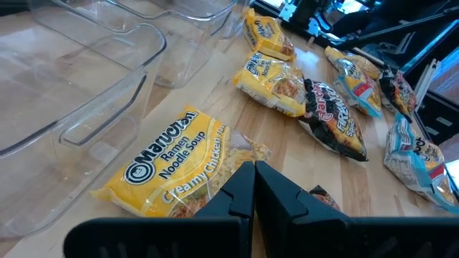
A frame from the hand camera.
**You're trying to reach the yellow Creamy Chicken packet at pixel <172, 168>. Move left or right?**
left

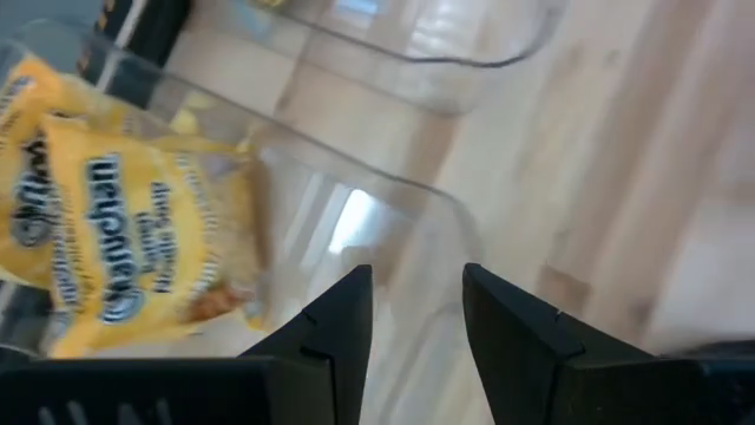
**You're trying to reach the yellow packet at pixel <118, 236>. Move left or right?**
left

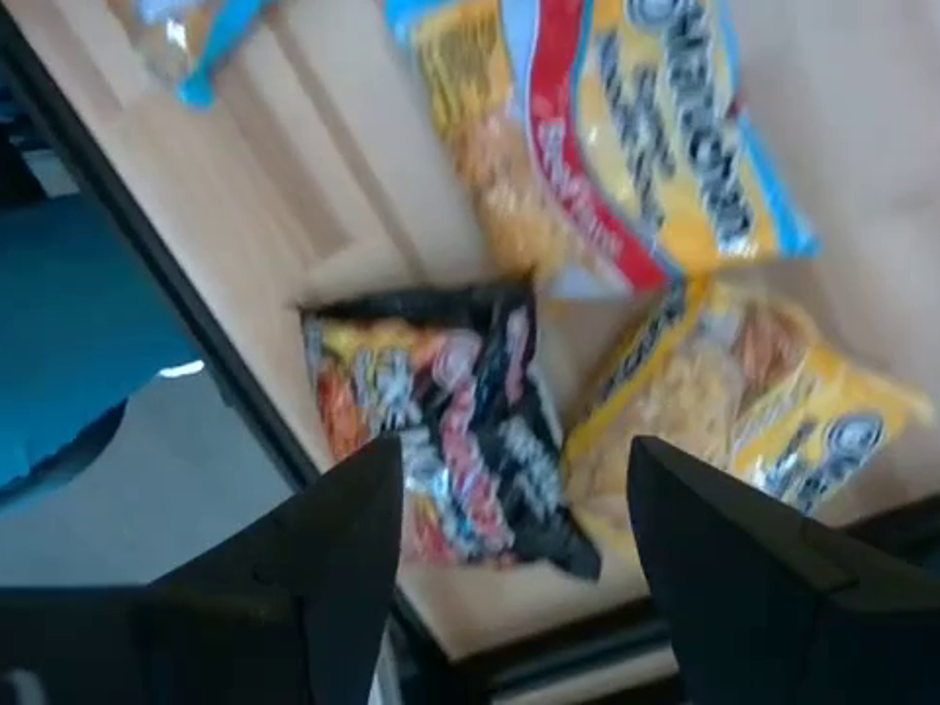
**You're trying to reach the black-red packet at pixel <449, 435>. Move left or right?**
left

